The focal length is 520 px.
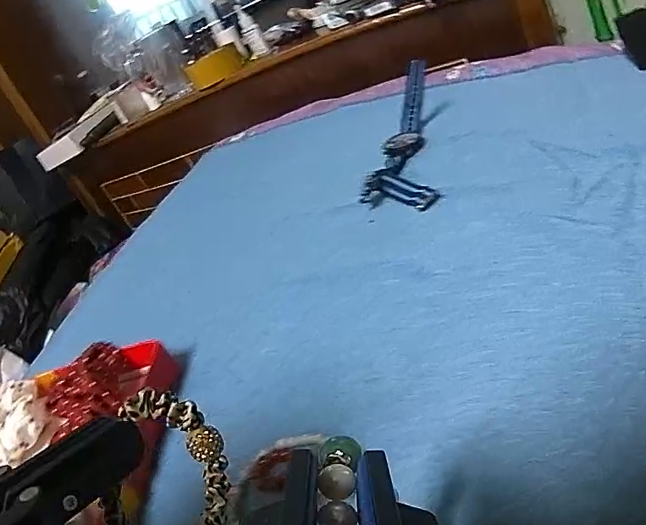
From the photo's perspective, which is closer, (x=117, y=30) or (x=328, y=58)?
(x=328, y=58)

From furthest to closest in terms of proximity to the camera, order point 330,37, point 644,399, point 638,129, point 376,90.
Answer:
point 330,37
point 376,90
point 638,129
point 644,399

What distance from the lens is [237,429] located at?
29.8 centimetres

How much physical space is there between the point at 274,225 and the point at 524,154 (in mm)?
239

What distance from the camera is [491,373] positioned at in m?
0.252

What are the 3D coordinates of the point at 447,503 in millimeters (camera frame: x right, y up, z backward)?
(54, -103, -203)

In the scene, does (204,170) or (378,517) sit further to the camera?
(204,170)

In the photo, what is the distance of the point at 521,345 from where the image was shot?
25.8 centimetres

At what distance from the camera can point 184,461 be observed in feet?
0.969

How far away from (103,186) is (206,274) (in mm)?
983

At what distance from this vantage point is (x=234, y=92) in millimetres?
925

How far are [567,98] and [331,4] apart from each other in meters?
0.532

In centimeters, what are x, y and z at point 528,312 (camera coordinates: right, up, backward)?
(11.5, -2.6, -27.4)

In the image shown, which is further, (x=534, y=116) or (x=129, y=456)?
(x=534, y=116)

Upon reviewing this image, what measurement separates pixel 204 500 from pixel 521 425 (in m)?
0.175

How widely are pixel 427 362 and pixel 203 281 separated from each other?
25.9 centimetres

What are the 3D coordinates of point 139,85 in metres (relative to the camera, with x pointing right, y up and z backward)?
(-0.380, 0.378, -1.000)

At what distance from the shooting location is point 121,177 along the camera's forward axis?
1.239 meters

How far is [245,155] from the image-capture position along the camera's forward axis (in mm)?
721

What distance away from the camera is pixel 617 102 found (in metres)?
0.423

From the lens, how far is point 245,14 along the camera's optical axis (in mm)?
868

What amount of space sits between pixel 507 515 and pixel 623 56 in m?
0.555

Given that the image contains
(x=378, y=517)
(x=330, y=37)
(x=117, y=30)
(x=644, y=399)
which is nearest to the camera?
(x=378, y=517)
